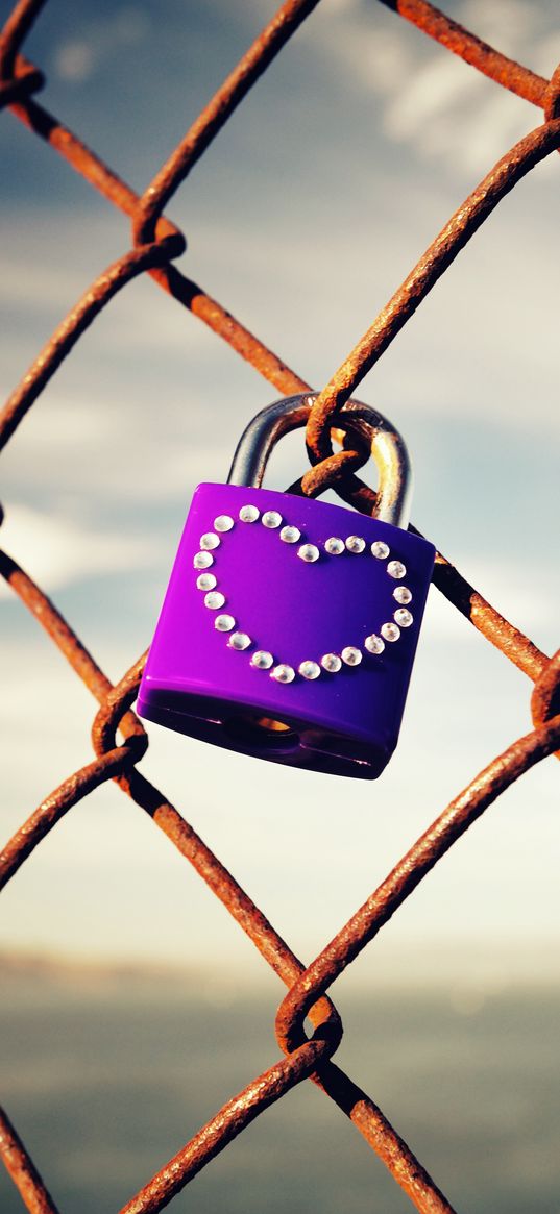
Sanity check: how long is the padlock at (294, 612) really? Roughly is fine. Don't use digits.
four centimetres

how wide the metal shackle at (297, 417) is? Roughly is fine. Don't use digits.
two centimetres

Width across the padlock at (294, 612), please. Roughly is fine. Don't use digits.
three centimetres

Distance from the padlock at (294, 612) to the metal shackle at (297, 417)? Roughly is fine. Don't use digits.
three centimetres

